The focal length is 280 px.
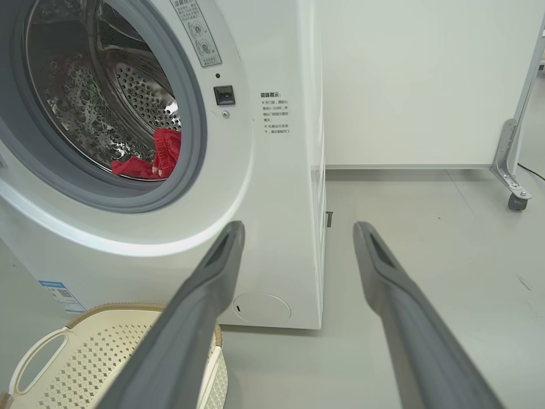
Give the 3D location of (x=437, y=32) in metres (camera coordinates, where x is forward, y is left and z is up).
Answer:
(0.720, -0.429, 0.450)

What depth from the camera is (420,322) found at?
2.61 inches

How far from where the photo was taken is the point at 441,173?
1.03m

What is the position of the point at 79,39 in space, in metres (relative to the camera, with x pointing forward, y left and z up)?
(0.651, 0.431, 0.368)

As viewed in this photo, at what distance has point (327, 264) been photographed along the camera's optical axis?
2.304 feet

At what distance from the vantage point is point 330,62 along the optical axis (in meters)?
0.82

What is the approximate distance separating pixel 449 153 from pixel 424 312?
99.3 centimetres

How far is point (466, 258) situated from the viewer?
65.2 centimetres

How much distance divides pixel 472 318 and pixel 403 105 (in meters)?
0.62

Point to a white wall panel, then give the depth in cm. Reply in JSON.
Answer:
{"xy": [424, 86], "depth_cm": 79.4}

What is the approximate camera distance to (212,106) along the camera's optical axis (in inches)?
13.33

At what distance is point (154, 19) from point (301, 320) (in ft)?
1.62

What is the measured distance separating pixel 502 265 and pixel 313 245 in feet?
1.76

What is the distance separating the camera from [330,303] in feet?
1.97

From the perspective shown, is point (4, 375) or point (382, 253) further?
point (4, 375)

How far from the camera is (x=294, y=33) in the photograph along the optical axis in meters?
0.27

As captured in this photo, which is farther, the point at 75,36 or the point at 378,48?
the point at 378,48

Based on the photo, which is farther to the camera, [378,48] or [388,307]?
[378,48]
